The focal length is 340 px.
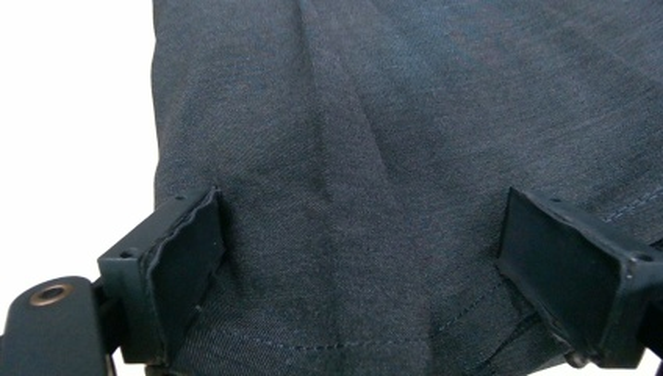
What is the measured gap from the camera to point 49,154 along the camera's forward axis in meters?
0.165

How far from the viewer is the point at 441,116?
14.0cm

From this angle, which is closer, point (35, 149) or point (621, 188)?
point (621, 188)

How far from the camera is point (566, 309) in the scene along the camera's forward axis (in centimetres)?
7.7

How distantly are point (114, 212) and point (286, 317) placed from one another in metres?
0.105

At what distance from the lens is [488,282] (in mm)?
107

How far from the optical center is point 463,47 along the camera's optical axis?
0.162 meters

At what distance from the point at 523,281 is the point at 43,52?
10.01 inches

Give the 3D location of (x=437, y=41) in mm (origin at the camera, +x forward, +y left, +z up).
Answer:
(163, -51, 71)

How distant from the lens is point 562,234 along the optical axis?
79mm

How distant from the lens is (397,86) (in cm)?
14.8

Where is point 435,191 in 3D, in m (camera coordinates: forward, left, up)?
(0.125, -0.038, -0.001)

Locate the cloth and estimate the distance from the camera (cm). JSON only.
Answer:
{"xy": [391, 118], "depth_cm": 13.9}

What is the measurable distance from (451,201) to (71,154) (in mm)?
177

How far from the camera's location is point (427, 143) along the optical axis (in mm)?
135

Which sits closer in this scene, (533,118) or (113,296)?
(113,296)

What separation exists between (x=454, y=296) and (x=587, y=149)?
80 mm

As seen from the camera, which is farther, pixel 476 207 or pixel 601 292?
pixel 476 207
